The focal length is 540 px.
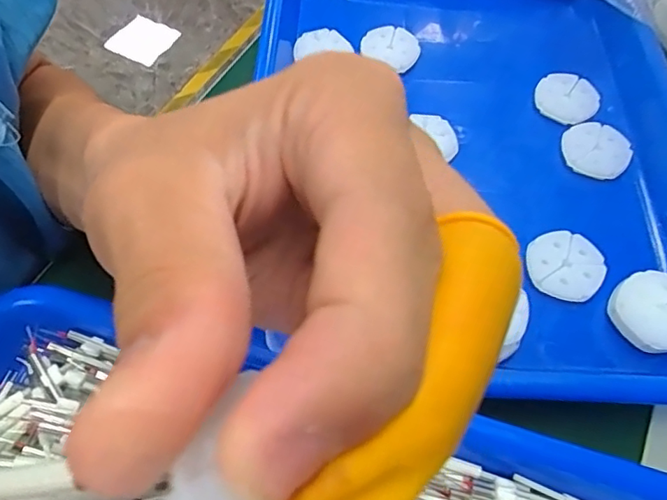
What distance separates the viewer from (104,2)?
4.771 feet

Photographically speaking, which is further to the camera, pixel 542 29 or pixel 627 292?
pixel 542 29

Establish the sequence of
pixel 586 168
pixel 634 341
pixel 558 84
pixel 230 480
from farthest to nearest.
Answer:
pixel 558 84
pixel 586 168
pixel 634 341
pixel 230 480

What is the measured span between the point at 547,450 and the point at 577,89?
8.92 inches

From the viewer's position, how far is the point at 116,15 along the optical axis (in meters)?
1.436

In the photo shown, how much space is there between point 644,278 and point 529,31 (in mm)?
252

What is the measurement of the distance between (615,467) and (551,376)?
0.040 meters

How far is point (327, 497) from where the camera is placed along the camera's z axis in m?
0.062

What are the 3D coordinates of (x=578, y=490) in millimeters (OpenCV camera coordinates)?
(94, 92, 206)

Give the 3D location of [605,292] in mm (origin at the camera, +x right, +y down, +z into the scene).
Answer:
(134, 21, 265)

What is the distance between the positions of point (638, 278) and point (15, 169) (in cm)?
28.4

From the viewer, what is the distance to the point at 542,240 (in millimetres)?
275

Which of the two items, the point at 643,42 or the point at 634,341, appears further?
the point at 643,42

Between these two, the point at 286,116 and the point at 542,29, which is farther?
the point at 542,29

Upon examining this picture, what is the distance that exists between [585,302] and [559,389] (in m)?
0.059

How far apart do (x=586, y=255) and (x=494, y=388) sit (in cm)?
9.5

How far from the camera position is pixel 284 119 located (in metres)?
0.104

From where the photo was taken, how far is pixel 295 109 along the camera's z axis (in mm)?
103

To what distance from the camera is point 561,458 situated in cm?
20.4

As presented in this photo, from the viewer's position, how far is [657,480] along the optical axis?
7.88 inches

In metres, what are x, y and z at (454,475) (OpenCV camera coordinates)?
(0.048, 0.089, 0.211)

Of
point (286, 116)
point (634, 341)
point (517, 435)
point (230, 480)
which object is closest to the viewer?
point (230, 480)

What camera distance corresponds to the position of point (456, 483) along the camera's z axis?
21.0 cm
